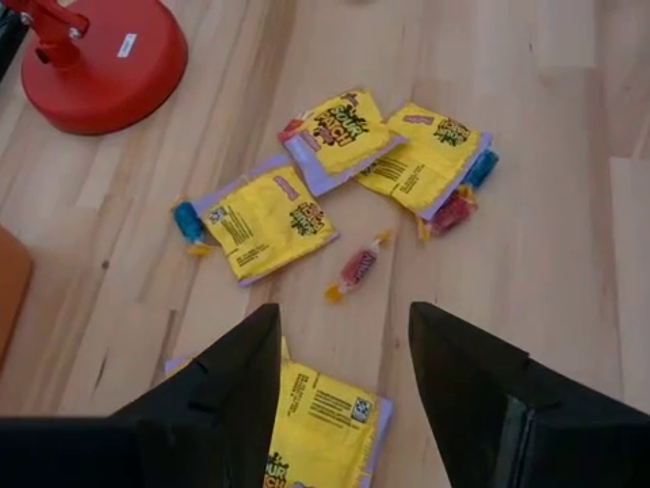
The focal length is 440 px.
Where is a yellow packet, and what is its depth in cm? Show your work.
Location: (267, 222)
Edges: (221, 244), (310, 195)
Size in the image = √((310 − 221)² + (244 − 195)²) = 102 px
Actual size ≈ 7.2 cm
Distance from the camera = focal length × actual size ÷ size in the image = 440 × 7.2 ÷ 102 = 31.1 cm
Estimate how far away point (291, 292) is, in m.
0.30
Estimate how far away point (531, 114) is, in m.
0.33
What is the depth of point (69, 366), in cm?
30.3
